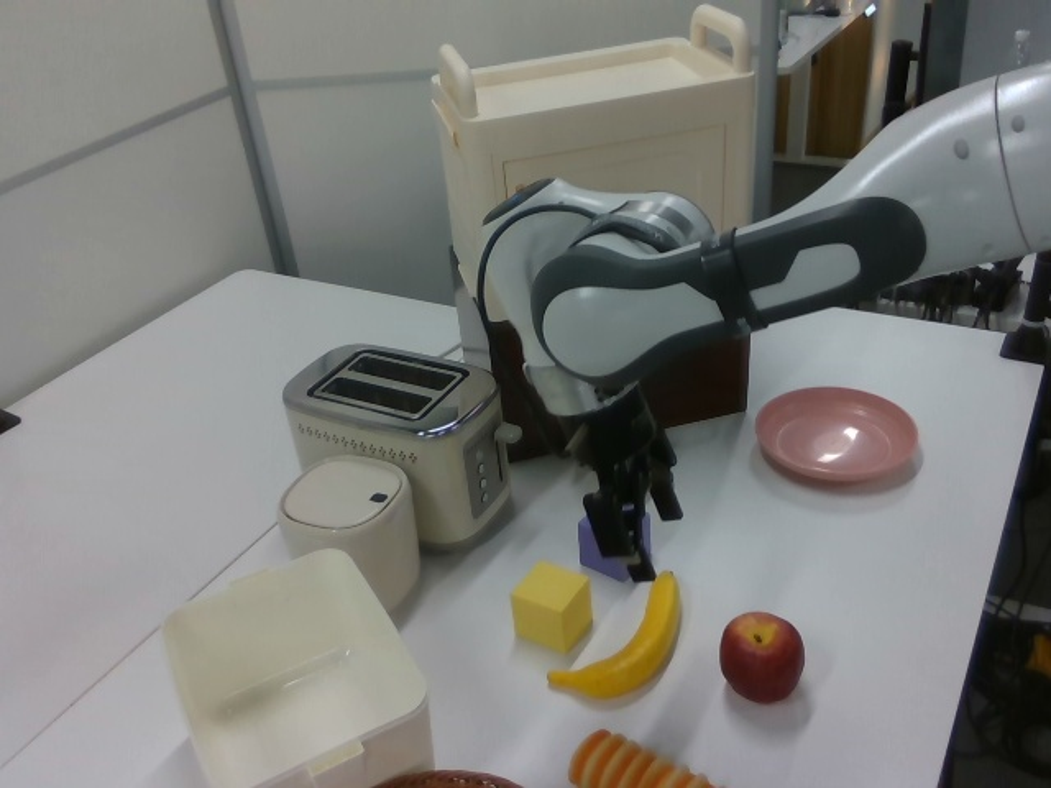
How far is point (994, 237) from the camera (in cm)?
59.4
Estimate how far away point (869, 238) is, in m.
0.59
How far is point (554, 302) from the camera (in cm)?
66.9
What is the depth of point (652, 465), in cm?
88.2
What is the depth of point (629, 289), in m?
0.65
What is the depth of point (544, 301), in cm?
67.7
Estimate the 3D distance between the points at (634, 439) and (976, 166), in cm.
34.9
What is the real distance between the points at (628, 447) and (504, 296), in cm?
16.4
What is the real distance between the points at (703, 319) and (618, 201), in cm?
15.0
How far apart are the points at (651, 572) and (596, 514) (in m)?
0.08
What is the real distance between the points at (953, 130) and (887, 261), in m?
0.08
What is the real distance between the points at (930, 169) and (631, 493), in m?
0.37
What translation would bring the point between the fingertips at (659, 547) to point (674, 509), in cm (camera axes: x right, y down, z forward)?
1.8, -3.1, 2.8
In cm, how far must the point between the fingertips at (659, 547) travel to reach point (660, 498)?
5.0
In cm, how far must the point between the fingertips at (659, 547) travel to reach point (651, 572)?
5.1
